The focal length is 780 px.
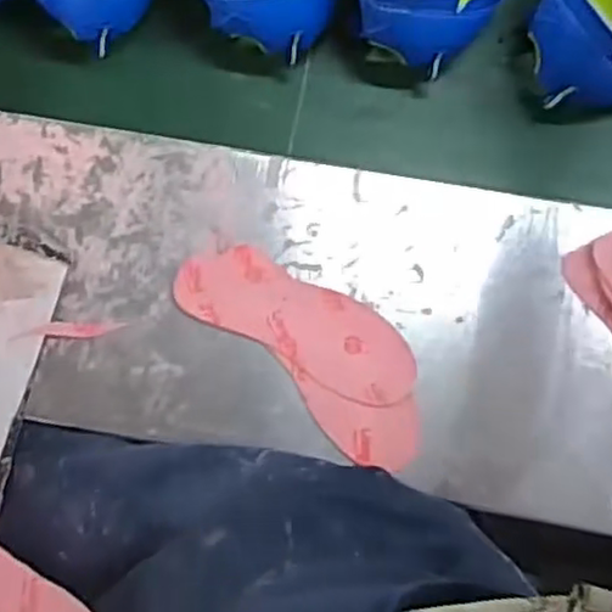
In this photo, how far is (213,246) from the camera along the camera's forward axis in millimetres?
607

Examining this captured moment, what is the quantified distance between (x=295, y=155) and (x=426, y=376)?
0.207 meters

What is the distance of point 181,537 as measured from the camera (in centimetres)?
52.8

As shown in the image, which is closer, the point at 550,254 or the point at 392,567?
the point at 392,567

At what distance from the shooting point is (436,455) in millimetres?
614

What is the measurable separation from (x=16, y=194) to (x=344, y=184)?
26.7 cm

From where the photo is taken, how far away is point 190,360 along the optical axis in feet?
1.974

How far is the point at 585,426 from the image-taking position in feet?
2.042

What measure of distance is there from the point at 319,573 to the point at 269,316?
0.195 m

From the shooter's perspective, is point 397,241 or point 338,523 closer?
point 338,523

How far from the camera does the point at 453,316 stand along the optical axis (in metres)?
0.623

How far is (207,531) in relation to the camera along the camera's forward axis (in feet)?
1.710

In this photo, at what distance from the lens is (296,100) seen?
650 millimetres

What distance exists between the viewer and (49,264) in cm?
59.1

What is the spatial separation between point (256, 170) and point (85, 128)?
14.6 centimetres

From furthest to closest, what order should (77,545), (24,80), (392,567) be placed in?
1. (24,80)
2. (77,545)
3. (392,567)

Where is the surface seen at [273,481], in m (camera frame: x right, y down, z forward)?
(-0.024, 0.119, 0.542)

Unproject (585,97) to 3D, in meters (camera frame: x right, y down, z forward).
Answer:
(0.212, -0.160, 0.620)

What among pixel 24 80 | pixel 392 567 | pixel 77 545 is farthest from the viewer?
pixel 24 80

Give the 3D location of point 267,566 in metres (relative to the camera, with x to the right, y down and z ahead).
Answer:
(-0.026, 0.162, 0.502)

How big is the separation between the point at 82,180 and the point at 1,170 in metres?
0.069

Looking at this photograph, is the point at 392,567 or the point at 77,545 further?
the point at 77,545

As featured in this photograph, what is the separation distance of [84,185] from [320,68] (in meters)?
0.222
